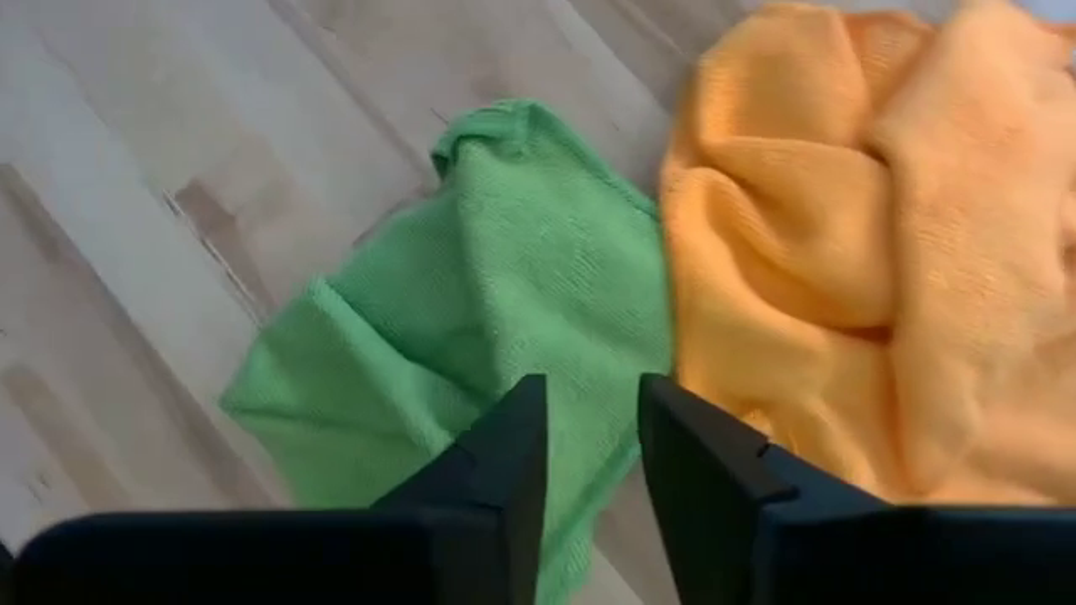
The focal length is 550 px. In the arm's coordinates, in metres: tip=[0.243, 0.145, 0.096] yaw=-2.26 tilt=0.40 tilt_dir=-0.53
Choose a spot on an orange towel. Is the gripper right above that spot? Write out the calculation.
Orange towel: pixel (868, 173)
Where the gripper would land: (594, 371)
Gap right in the picture: about 0.088 m
Gap up in the picture: about 0.063 m
Picture right, in the arm's axes = (cos(yaw), sin(yaw)) = (cos(-2.26), sin(-2.26)) = (-0.636, -0.772)
Picture up, in the arm's axes = (-sin(yaw), cos(yaw)) = (0.772, -0.636)
Move = gap right * picture right + gap up * picture up = 0.088 * (-0.636, -0.772) + 0.063 * (0.772, -0.636) = (-0.007, -0.108) m
New position = tip + move = (0.243, 0.145) + (-0.007, -0.108) = (0.236, 0.037) m
Distance to move = sqrt((-0.007)^2 + (-0.108)^2) = 0.108 m
Lined up (within 0.02 m)? 0.108 >= 0.02, so no
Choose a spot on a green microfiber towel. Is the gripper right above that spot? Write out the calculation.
Green microfiber towel: pixel (501, 284)
Where the gripper would land: (594, 371)
Gap right in the picture: about -0.029 m
Gap up in the picture: about 0.027 m
Picture right, in the arm's axes = (cos(yaw), sin(yaw)) = (cos(-2.26), sin(-2.26)) = (-0.636, -0.772)
Picture up, in the arm's axes = (-sin(yaw), cos(yaw)) = (0.772, -0.636)
Move = gap right * picture right + gap up * picture up = -0.029 * (-0.636, -0.772) + 0.027 * (0.772, -0.636) = (0.039, 0.005) m
New position = tip + move = (0.243, 0.145) + (0.039, 0.005) = (0.282, 0.150) m
Distance to move = sqrt(0.039^2 + 0.005^2) = 0.039 m
Lined up (within 0.02 m)? 0.039 >= 0.02, so no
